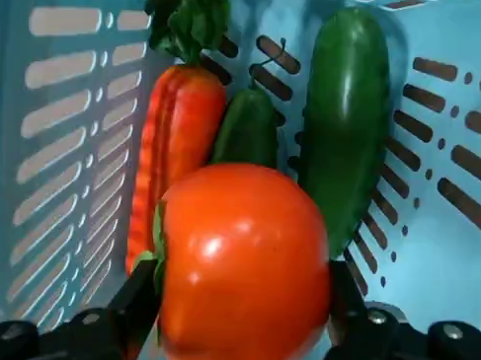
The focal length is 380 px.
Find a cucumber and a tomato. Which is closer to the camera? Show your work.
Cucumber: at (346, 126), depth: about 21.8 cm
Tomato: at (244, 308), depth: about 11.2 cm
Depths: 11.2 < 21.8
Closer to the camera: tomato
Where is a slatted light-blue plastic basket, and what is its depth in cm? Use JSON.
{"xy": [468, 237], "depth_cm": 15.9}
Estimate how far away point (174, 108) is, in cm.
20.6
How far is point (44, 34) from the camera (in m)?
0.119
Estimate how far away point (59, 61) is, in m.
0.133
